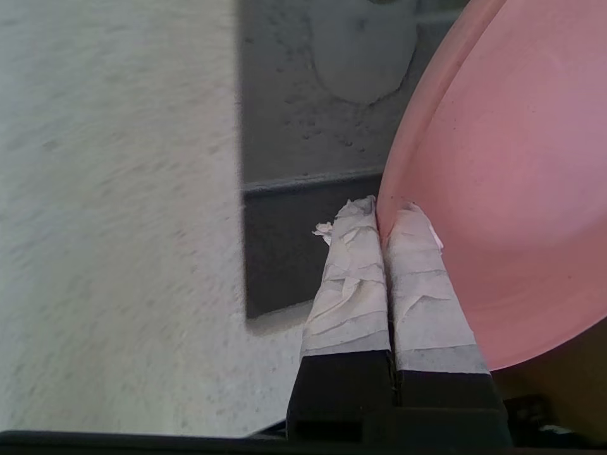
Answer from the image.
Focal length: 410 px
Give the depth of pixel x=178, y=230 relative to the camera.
23.0 cm

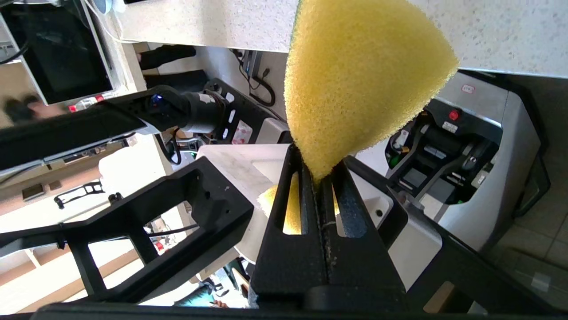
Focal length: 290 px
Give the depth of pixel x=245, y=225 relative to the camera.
26.3 cm

